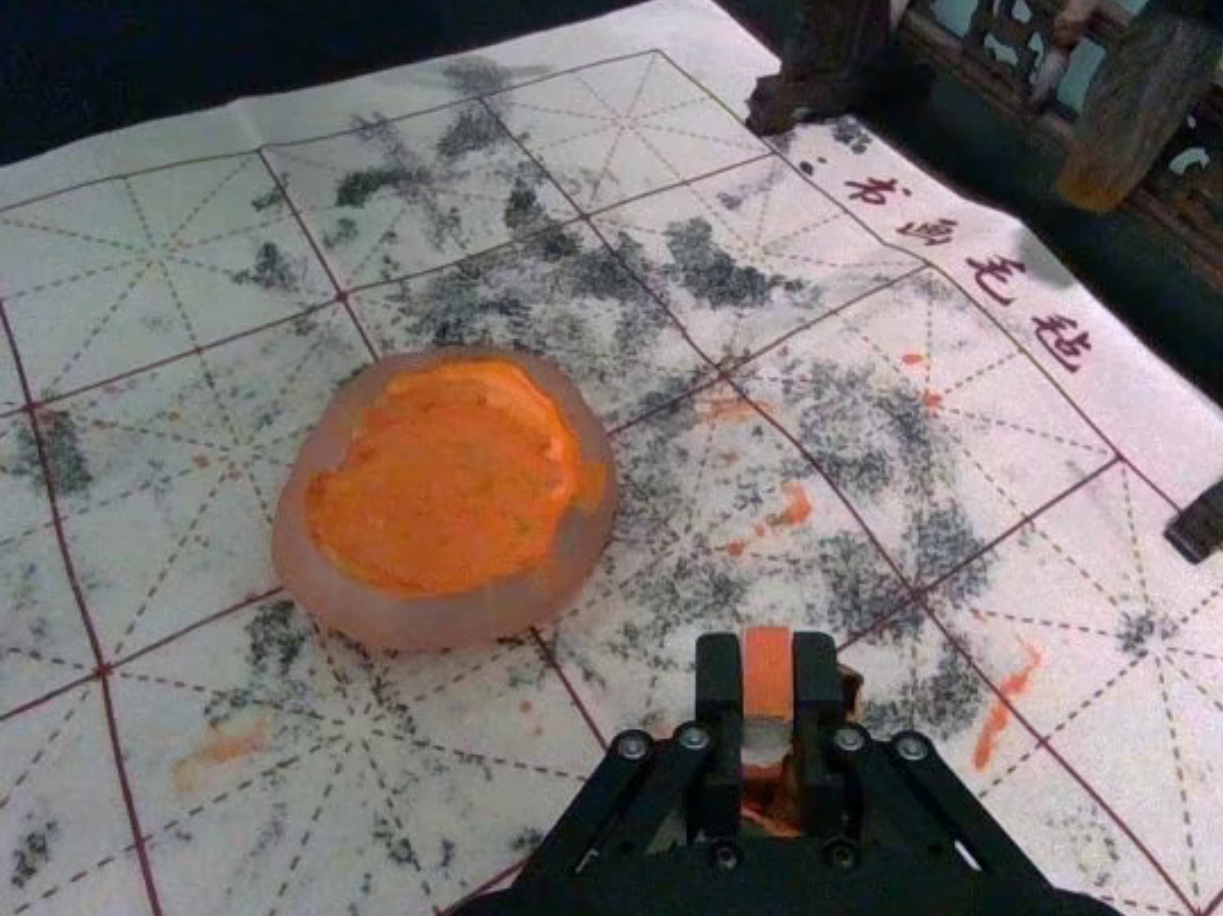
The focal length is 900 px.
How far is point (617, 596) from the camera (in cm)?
25.4
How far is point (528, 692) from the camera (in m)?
0.234
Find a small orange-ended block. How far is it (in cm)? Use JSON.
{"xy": [764, 644], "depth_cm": 15.3}
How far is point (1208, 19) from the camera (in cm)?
24.9
